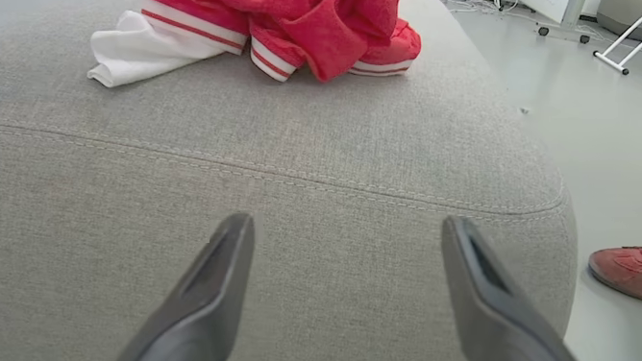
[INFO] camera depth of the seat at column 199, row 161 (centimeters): 29.1
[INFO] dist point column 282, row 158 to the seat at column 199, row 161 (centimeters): 5.0
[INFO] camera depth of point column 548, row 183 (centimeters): 32.2
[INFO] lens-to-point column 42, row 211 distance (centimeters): 28.8
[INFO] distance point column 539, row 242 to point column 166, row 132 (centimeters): 24.7
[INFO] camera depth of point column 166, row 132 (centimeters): 29.9
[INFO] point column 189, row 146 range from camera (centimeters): 29.5
